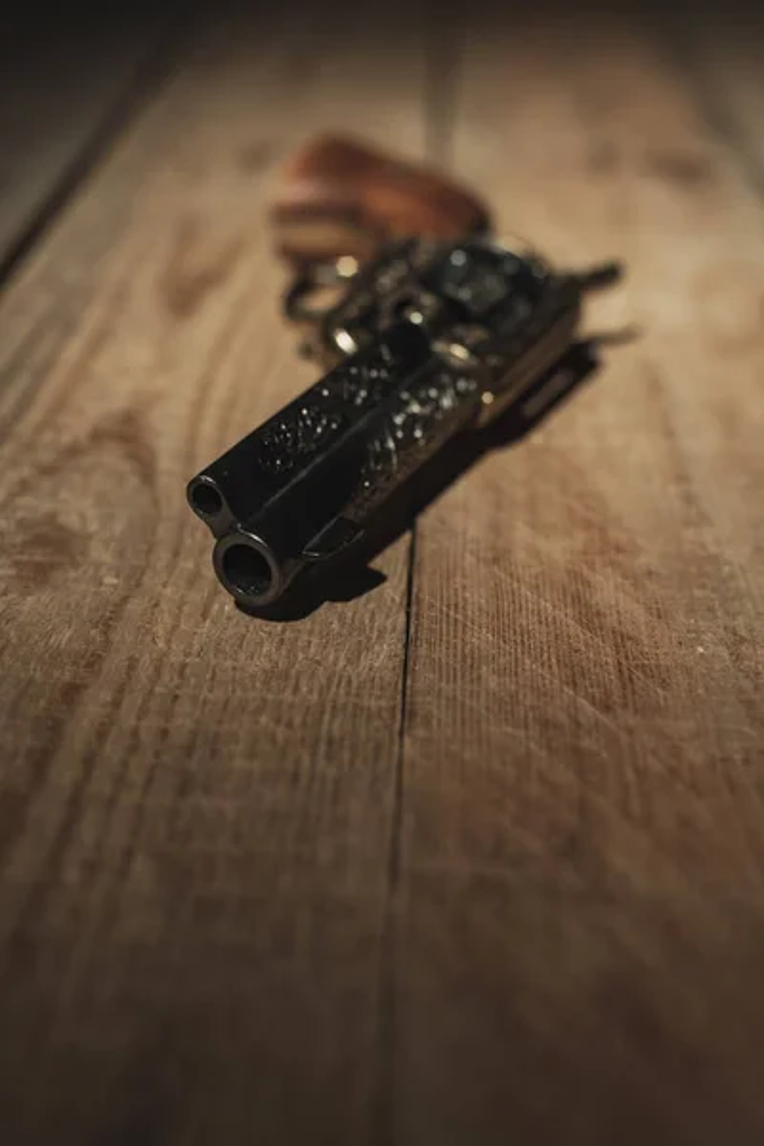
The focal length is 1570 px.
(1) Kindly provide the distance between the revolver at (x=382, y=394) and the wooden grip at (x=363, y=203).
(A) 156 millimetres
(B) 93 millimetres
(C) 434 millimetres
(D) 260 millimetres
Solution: A
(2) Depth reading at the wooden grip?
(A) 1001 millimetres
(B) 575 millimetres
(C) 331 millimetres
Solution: B
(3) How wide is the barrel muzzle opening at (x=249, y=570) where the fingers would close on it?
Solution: 16 millimetres
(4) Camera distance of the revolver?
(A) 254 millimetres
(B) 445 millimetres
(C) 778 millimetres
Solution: B
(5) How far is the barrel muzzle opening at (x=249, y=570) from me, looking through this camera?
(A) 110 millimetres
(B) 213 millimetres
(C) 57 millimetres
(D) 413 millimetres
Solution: D
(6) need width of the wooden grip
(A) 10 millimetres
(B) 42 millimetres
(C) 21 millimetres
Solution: B
